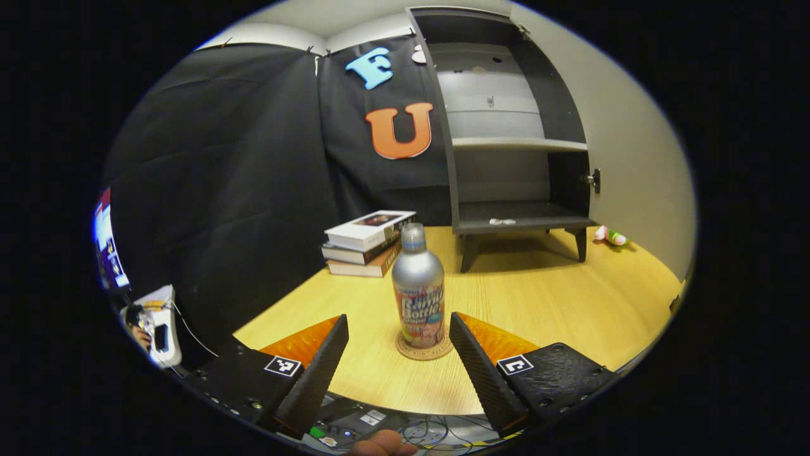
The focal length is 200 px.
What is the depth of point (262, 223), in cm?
67.1
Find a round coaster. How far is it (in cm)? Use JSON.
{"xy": [426, 353], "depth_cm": 24.3}
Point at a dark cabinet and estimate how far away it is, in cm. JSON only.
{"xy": [512, 126], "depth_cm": 52.9}
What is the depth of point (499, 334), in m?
0.10
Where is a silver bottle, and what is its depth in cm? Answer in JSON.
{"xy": [417, 291], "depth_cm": 21.3}
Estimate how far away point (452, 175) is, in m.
0.38
